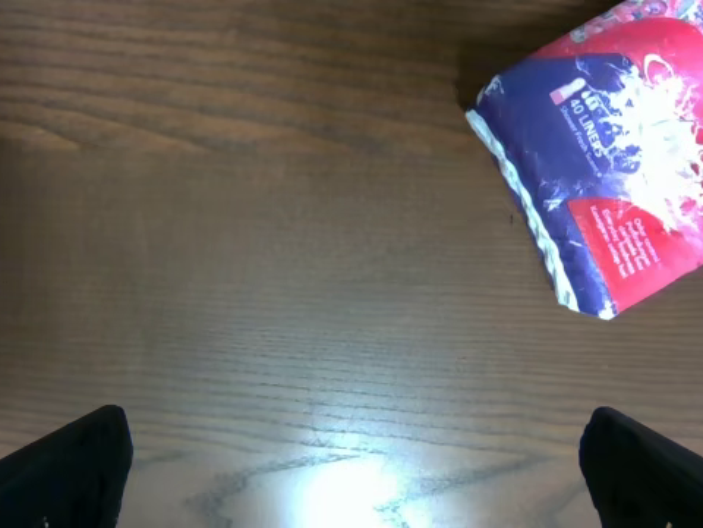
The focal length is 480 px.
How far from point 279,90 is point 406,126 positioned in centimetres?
7.7

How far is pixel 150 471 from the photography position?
0.291 meters

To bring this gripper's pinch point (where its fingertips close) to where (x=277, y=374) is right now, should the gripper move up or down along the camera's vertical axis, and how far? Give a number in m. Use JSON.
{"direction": "down", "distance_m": 0.032}

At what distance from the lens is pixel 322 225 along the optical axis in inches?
11.03

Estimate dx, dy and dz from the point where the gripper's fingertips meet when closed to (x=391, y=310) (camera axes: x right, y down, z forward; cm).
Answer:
(2.4, -0.7, 18.8)

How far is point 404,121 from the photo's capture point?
0.906ft

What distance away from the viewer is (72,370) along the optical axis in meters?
0.287

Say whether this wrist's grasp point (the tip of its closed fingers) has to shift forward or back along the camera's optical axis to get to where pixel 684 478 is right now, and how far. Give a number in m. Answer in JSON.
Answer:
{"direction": "back", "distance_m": 0.029}

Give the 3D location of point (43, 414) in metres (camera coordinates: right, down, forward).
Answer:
(-0.189, 0.092, 0.289)

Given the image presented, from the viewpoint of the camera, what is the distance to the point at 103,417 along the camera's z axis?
0.087m

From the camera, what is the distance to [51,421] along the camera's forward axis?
0.289 meters

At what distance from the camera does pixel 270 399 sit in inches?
11.31

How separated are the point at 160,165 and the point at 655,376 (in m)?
0.322

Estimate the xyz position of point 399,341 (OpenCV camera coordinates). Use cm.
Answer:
(2.8, 4.6, 28.4)

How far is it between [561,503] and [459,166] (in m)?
0.216

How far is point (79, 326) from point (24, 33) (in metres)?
0.173

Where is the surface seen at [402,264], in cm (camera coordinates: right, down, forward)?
(3.0, 0.0, 28.1)

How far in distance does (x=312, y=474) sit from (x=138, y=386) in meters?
0.119

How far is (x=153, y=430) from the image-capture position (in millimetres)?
289

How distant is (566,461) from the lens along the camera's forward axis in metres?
0.288

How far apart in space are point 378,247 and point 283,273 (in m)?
0.058

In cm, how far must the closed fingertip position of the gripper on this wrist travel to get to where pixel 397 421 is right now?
20.4
